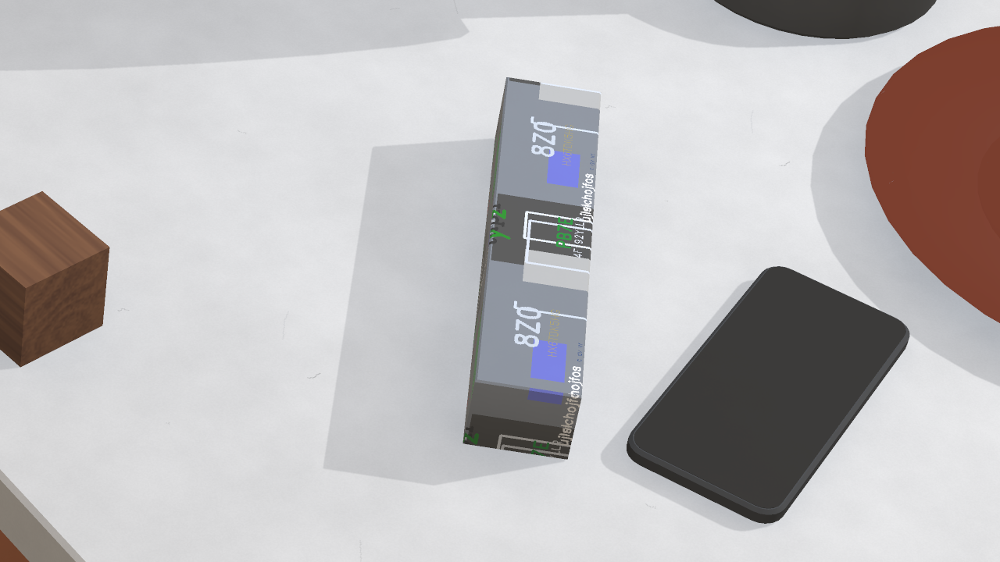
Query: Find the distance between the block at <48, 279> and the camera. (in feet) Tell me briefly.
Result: Somewhere near 4.0 feet.
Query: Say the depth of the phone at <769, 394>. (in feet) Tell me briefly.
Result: I'd say 4.2 feet.
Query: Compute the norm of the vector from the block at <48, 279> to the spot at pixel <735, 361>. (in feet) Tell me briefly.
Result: I'd say 1.0 feet.
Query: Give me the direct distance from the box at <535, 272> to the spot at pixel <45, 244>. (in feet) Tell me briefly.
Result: About 0.7 feet apart.
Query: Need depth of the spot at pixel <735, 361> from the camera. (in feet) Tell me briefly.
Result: I'd estimate 4.3 feet.
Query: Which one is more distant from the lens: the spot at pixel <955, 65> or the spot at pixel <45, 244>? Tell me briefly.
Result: It's the spot at pixel <955, 65>.
